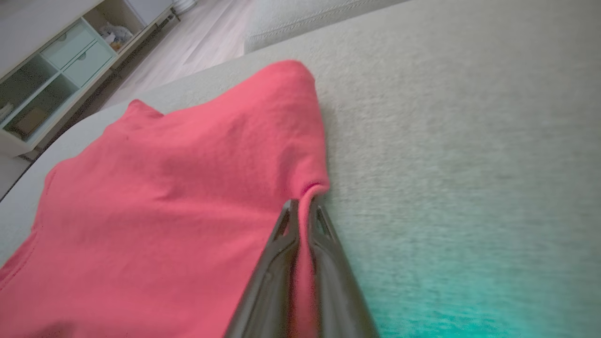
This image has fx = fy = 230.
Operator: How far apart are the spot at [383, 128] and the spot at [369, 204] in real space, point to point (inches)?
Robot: 1.8
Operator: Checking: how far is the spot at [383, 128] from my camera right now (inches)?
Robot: 4.7
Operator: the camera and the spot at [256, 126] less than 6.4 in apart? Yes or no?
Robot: Yes
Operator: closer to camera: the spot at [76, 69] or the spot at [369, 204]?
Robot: spot at [369, 204]
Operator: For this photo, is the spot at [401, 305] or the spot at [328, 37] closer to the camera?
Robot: spot at [401, 305]
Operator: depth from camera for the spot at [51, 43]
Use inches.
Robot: 54.9
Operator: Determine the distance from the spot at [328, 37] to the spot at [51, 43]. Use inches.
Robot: 85.7
